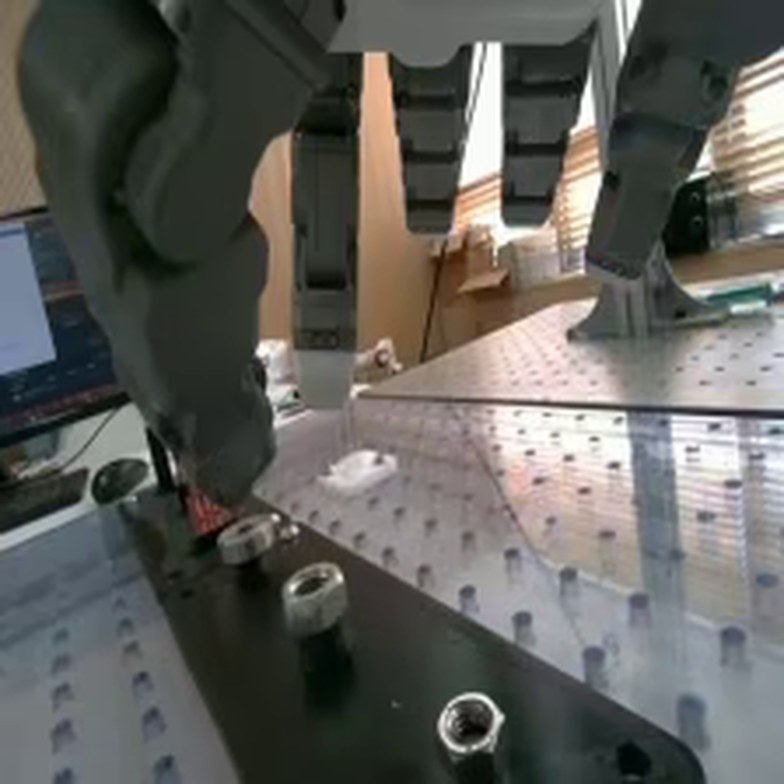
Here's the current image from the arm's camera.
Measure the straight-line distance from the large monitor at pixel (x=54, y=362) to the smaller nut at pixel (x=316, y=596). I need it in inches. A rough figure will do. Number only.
39
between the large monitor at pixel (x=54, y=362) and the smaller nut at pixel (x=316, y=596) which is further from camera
large monitor
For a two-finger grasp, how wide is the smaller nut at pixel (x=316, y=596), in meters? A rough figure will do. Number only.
0.02
